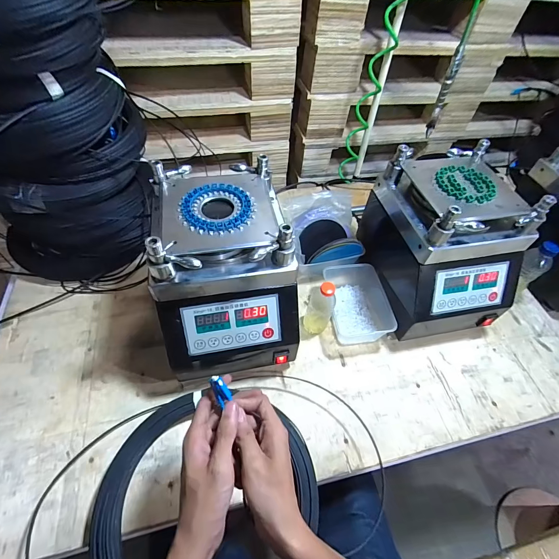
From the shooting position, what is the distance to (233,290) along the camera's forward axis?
467 mm

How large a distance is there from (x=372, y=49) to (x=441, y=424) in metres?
0.896

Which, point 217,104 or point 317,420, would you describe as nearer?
point 317,420

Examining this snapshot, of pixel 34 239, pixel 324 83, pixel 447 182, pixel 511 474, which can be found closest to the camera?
pixel 447 182

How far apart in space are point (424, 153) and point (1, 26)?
1131 millimetres

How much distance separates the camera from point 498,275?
57.5cm

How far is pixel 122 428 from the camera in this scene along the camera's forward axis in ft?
1.734

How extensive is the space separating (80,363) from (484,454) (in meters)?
1.540

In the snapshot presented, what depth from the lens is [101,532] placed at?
1.375ft

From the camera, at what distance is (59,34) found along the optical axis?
44.9 centimetres

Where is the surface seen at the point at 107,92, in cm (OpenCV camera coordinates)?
(-31.1, -33.8, 55.3)

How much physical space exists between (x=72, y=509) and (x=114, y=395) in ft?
0.549

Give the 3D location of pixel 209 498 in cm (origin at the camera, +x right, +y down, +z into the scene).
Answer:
(-6.8, 21.3, 29.7)

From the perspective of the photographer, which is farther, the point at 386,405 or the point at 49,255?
the point at 49,255

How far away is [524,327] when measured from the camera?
2.309ft

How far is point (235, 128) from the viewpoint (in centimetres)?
96.7

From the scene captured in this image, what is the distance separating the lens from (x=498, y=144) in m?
1.108

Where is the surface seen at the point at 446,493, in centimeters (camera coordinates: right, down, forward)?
(63.8, 81.8, 116.8)

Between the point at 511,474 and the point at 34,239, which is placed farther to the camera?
the point at 511,474

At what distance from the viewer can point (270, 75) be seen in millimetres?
798

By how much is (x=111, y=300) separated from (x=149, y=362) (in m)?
0.184

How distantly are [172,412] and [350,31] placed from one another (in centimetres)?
92.9

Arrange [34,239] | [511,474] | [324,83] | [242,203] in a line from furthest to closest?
[511,474]
[324,83]
[34,239]
[242,203]
